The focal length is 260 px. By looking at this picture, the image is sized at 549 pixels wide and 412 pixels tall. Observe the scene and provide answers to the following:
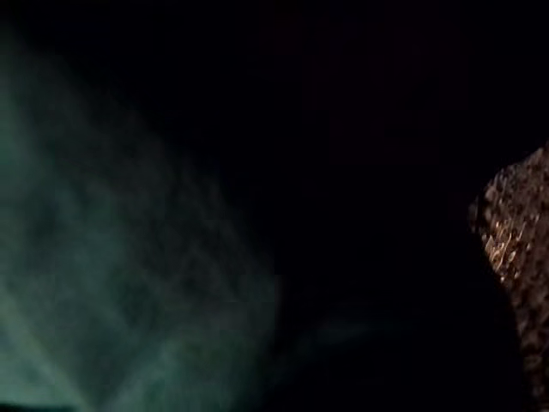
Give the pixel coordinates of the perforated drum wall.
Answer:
(515, 223)

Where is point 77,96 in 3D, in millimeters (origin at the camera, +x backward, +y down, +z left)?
(-56, -25, 44)

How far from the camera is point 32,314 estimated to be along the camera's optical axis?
0.237 ft

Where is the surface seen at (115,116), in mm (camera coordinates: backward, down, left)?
(-61, -23, 39)

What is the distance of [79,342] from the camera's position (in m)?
0.077

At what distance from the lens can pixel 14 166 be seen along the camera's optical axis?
0.068m

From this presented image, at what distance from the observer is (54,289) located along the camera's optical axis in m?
0.075

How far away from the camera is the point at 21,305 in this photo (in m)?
0.071

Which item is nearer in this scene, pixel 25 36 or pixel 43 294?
pixel 25 36

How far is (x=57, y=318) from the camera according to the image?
0.245 ft

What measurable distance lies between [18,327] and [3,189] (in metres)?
0.038

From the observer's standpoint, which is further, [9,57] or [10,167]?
[10,167]

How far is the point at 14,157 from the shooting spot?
6.7cm

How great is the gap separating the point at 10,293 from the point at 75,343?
0.022 metres

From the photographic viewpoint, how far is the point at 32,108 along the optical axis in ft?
0.195

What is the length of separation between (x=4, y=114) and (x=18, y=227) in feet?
0.096

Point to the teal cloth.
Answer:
[104, 283]
